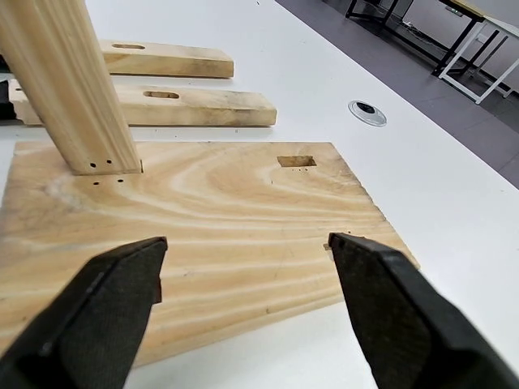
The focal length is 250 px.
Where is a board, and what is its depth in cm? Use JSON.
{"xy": [246, 212], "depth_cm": 16.9}
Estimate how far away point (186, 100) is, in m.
0.221
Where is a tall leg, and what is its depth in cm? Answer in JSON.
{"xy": [49, 44], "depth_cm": 10.5}
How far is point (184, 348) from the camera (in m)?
0.124
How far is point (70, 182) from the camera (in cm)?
15.4
